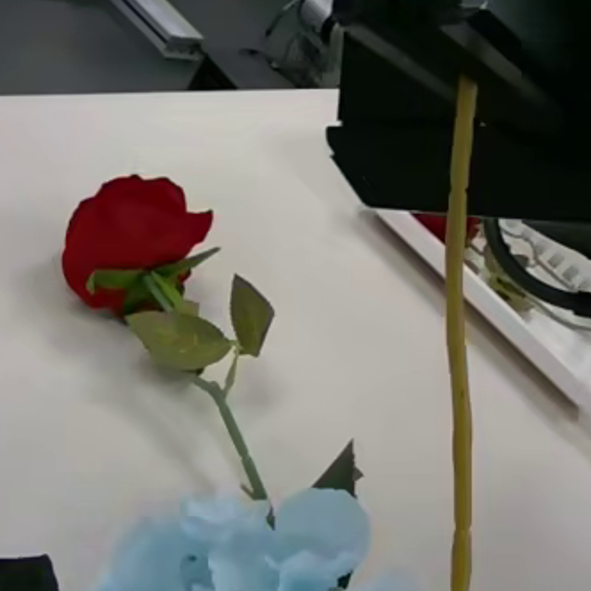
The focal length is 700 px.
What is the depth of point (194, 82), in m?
2.469
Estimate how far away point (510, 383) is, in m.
0.657
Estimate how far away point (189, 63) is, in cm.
271.7
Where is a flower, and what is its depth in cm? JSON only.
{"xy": [129, 221], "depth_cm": 41.0}
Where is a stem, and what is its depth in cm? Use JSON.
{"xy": [259, 490], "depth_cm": 38.4}
